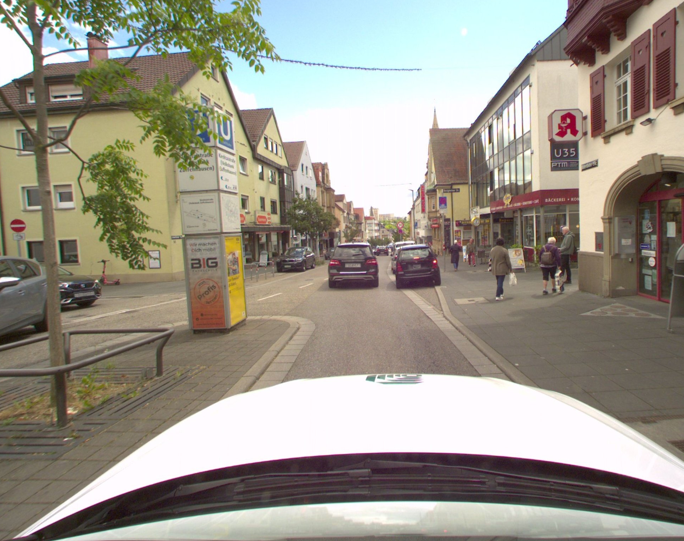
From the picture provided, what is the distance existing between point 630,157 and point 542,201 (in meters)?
8.86

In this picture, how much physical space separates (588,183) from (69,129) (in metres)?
9.86

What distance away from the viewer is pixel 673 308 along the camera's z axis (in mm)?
4632

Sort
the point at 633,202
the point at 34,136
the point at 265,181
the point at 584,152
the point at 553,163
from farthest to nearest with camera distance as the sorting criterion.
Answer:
the point at 265,181 > the point at 553,163 > the point at 584,152 > the point at 633,202 > the point at 34,136

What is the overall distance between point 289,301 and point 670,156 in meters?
9.25

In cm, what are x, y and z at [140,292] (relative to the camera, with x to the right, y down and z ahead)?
(-815, 81, 1561)

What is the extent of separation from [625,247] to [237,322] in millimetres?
8494

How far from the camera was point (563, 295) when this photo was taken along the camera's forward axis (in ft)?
26.1

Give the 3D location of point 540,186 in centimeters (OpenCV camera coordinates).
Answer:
(1021, -422, 1617)

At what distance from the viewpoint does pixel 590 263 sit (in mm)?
7979

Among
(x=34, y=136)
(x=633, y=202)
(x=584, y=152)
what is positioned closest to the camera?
(x=34, y=136)

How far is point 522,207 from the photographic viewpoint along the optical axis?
54.6ft

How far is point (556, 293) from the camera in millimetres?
8279

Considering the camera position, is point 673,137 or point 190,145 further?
point 673,137

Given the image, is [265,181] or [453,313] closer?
[453,313]

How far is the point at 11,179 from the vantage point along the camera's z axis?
65.9 ft

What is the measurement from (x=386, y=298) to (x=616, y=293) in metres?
5.79

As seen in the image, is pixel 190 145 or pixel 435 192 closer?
pixel 190 145

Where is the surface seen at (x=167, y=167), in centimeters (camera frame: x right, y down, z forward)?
(-851, -509, 1810)

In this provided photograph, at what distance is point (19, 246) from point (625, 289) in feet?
87.9

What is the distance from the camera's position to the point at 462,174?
34.0m

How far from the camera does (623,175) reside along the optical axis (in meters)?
6.44

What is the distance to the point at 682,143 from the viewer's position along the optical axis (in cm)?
497
